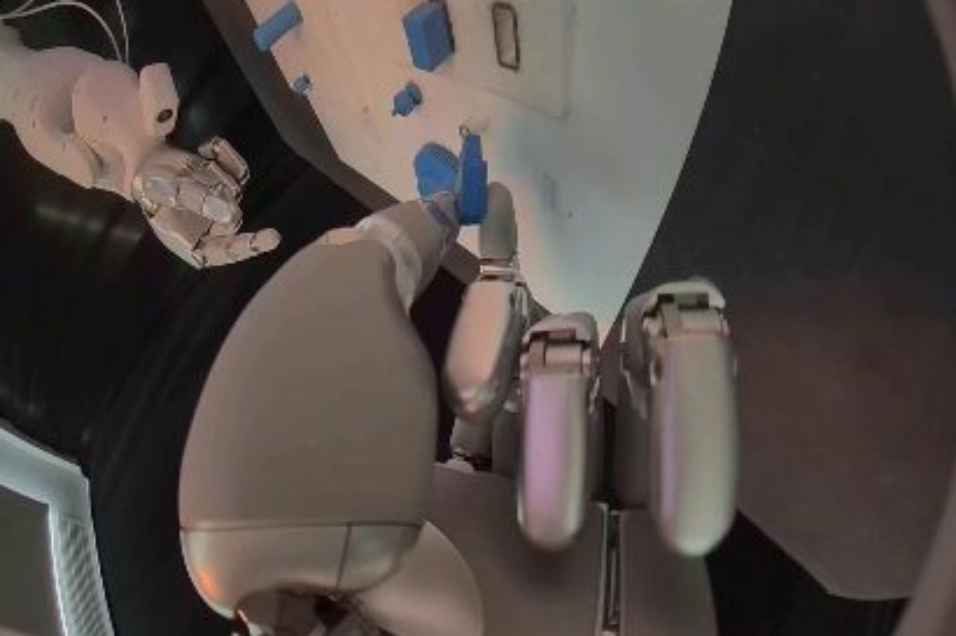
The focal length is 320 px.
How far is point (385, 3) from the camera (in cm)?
14.5
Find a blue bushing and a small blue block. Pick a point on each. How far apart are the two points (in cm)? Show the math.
Blue bushing: pixel (287, 17), depth ≈ 18.7 cm
Small blue block: pixel (427, 26), depth ≈ 11.9 cm
Offset across the image ≈ 12.6 cm
Depth offset = 18.7 - 11.9 = 6.8 cm
Straight-line distance = √(offset across the image² + depth offset²) = √(12.6² + 6.8²) = 14.3 cm
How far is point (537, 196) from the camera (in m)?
0.175
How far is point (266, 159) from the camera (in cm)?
83.9
